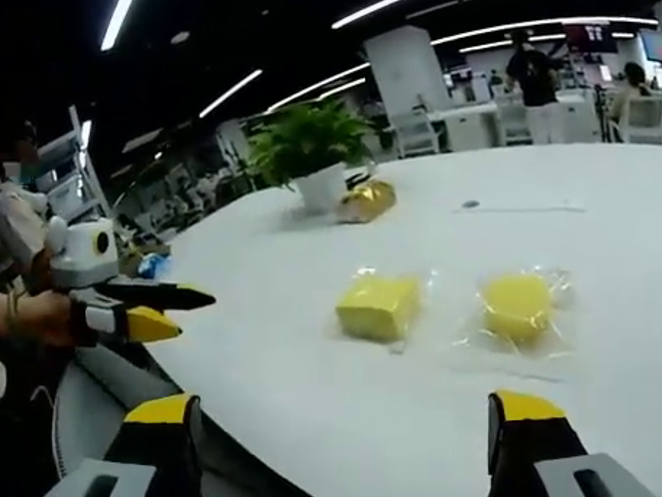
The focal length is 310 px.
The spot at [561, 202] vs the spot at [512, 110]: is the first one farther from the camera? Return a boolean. False
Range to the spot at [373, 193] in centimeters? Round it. About 73 centimetres
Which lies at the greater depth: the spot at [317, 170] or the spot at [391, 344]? The spot at [317, 170]
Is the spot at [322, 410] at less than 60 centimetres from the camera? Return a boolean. True
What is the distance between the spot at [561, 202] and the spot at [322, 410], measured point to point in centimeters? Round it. About 57 centimetres
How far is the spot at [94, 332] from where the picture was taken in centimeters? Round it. About 24 centimetres
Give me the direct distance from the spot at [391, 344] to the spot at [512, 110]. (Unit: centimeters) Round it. About 310 centimetres
